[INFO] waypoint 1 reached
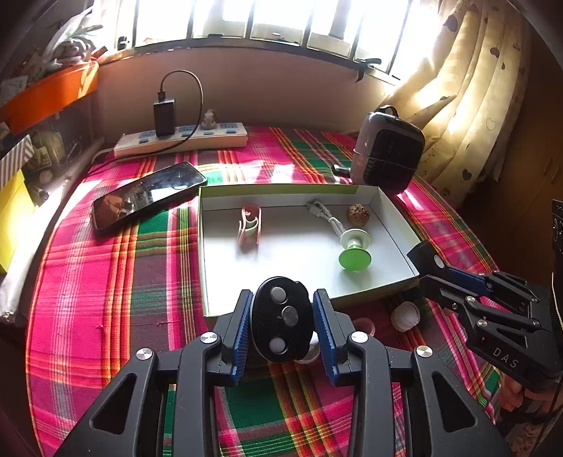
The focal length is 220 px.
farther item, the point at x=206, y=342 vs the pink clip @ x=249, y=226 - the pink clip @ x=249, y=226
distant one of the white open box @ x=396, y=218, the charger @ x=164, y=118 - the charger
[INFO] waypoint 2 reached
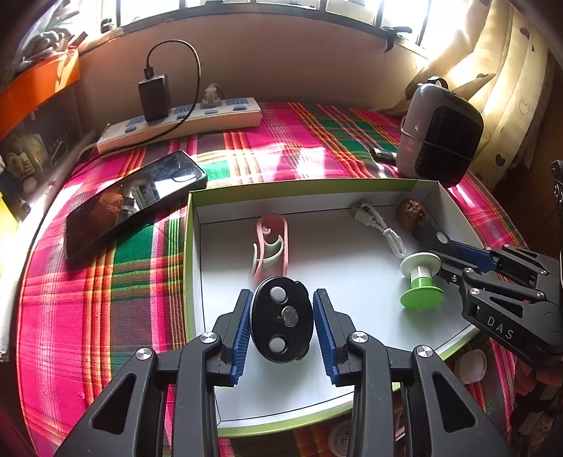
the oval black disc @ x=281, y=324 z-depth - 103 mm
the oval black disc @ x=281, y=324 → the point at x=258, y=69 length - 454 mm
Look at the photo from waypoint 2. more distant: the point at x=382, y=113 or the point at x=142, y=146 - the point at x=382, y=113
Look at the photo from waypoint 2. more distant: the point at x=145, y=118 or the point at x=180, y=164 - the point at x=145, y=118
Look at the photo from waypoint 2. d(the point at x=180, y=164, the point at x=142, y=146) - 116 mm
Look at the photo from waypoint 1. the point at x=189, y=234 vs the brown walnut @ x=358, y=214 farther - the brown walnut @ x=358, y=214
